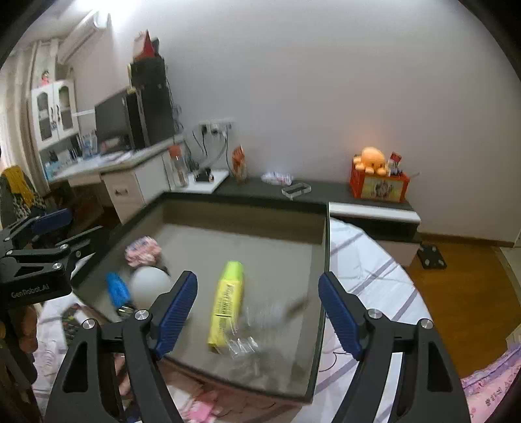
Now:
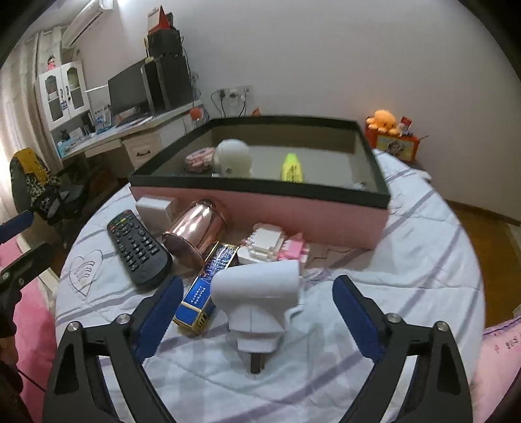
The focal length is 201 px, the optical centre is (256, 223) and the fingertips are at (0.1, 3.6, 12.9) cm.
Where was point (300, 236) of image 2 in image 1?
[215, 394]
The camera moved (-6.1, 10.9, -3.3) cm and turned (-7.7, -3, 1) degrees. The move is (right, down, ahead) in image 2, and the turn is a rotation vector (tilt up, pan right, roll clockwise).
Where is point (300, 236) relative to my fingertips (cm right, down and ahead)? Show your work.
Match in image 1: (215, 394)
Lens distortion: too large to triangulate
Estimated depth ~ 16.6 cm
Right of the camera = (x - centre x) * depth / focal length = (300 - 256) * 16.6 / 201 = 3.6 cm
Down from the camera = (y - centre y) * depth / focal length = (236 - 223) * 16.6 / 201 = 1.1 cm
From the fingertips = (right, down, depth) - fingertips = (3.6, 1.1, 16.6) - (0.1, 3.6, 12.9) = (3.5, -2.5, 3.7) cm
Would closing now pinch that exact spot? no
